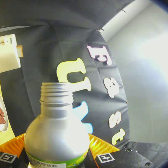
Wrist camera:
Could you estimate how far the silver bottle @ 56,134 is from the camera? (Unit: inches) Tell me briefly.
Somewhere near 2.6 inches.

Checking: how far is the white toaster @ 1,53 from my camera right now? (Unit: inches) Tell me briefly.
10.5 inches, roughly.

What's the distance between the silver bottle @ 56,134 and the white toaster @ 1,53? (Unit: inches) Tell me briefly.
About 15.4 inches.

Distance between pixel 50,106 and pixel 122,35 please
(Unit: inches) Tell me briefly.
Somewhere around 121.5 inches.

